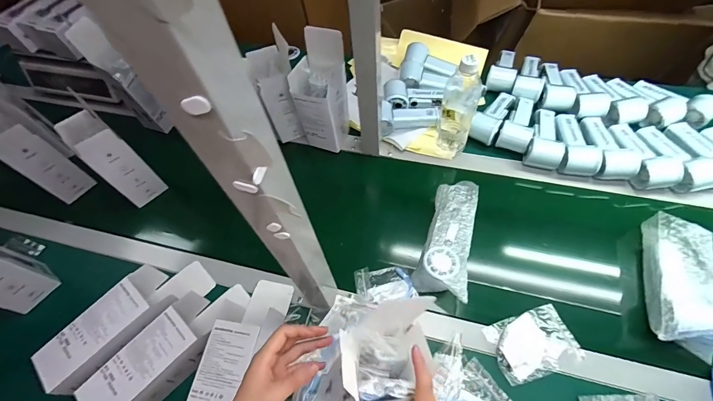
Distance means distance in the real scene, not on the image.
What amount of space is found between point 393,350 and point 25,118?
0.744m

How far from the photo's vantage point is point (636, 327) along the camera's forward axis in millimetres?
550

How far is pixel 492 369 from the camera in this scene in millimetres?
494

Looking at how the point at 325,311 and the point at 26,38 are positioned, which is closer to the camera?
the point at 325,311

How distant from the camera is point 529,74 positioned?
771mm

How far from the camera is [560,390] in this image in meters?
0.469

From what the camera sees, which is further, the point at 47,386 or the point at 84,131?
the point at 84,131

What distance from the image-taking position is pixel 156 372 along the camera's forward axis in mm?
469

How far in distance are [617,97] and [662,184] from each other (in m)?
0.206

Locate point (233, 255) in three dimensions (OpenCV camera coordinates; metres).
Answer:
(-0.359, 0.160, 0.966)

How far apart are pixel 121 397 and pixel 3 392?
1.226ft

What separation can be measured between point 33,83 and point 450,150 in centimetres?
107.7

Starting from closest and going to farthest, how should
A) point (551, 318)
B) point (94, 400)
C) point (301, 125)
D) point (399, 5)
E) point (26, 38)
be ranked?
1. point (94, 400)
2. point (551, 318)
3. point (301, 125)
4. point (26, 38)
5. point (399, 5)

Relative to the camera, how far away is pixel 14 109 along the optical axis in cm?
58.9

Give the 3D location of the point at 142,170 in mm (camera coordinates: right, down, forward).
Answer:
(-426, -61, 662)

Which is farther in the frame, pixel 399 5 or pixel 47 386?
pixel 399 5

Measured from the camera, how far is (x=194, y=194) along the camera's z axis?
2.688 feet

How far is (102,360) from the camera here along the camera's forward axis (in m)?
0.496

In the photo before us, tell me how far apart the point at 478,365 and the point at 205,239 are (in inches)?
28.47

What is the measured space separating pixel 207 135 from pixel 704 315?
0.664 meters

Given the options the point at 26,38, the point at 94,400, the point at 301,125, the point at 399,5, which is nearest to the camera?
the point at 94,400

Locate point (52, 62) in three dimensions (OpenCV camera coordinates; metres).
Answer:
(-0.802, -0.366, 0.878)

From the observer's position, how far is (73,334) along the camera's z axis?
0.503 meters
